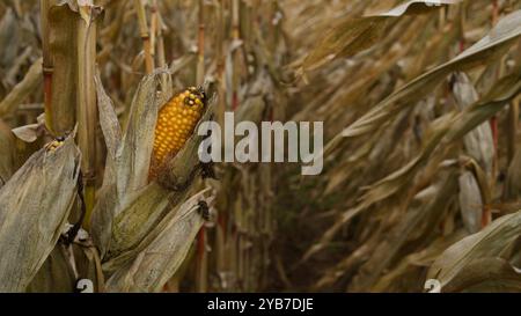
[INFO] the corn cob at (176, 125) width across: 0.04 m.
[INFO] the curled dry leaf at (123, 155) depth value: 1.25 m.
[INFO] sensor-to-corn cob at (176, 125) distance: 1.25 m.
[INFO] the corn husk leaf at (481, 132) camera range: 1.79 m.
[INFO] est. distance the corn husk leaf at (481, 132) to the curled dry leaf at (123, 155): 0.75 m.
